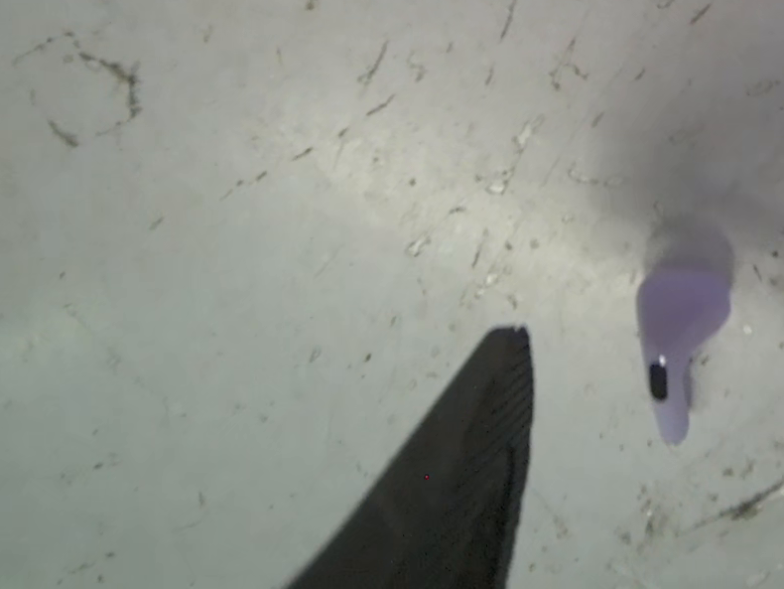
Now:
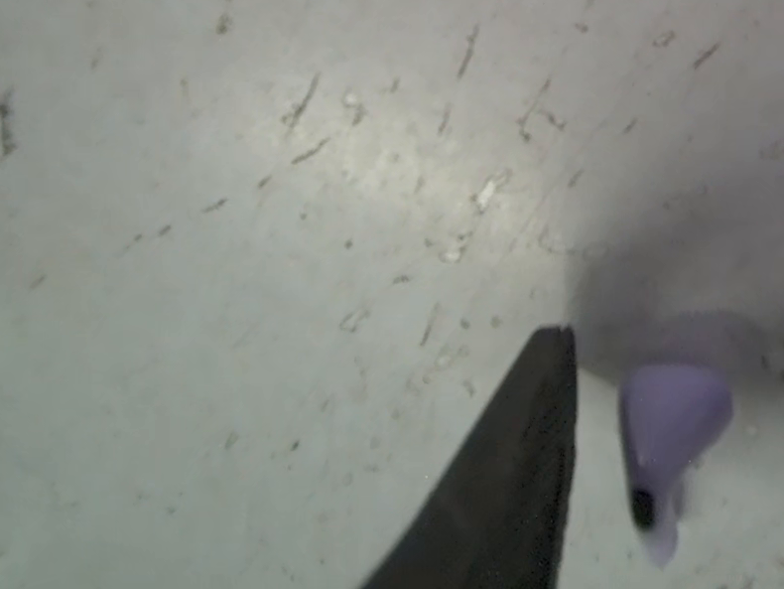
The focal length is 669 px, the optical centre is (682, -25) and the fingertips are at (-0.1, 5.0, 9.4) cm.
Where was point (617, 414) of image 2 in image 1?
[636, 315]
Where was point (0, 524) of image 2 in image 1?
[120, 435]
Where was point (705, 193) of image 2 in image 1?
[702, 128]
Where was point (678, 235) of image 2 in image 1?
[682, 164]
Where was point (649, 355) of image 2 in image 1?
[659, 263]
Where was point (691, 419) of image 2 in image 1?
[695, 319]
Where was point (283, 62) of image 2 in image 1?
[359, 31]
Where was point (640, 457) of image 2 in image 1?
[655, 353]
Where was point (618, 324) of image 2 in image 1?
[634, 240]
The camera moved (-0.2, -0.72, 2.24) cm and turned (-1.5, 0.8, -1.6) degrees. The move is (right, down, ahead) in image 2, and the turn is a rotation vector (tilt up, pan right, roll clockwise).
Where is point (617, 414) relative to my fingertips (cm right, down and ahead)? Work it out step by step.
In image 1: (636, 315)
Lens distortion: small
With the camera's turn undone = (636, 315) rotated by (1.5, -0.8, 1.6) degrees = (618, 292)
Shift in y = 292 - 414 = -122 px
Pixels from centre = 292 - (-25) = 317 px
Depth = (focal length * move down - pixels from centre * move ahead) / shift = (669 * (-0.72) - 317 * 2.24) / (-122) = (-481.68 - 710.08) / (-122) = -1191.76 / (-122) = 9.8 cm
Right of the camera: about -0.9 cm
Down from the camera: about 6.0 cm
Offset = (right, down, depth) - fingertips = (-0.9, 6.0, 9.8) - (-0.1, 5.0, 9.4) = (-0.8, 1.0, 0.4) cm
Between the fingers? maybe
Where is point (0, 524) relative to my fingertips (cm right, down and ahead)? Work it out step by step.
In image 1: (120, 435)
Lens distortion: small
With the camera's turn undone = (120, 435) rotated by (1.5, -0.8, 1.6) degrees = (101, 399)
Shift in y = 399 - 524 = -125 px
Pixels from centre = 399 - (-25) = 424 px
Depth = (focal length * move down - pixels from centre * move ahead) / shift = (669 * (-0.72) - 424 * 2.24) / (-125) = (-481.68 - 949.76) / (-125) = -1431.44 / (-125) = 11.5 cm
Right of the camera: about -11.8 cm
Down from the camera: about 8.9 cm
Offset = (right, down, depth) - fingertips = (-11.8, 8.9, 11.5) - (-0.1, 5.0, 9.4) = (-11.7, 3.9, 2.1) cm
Between the fingers? no
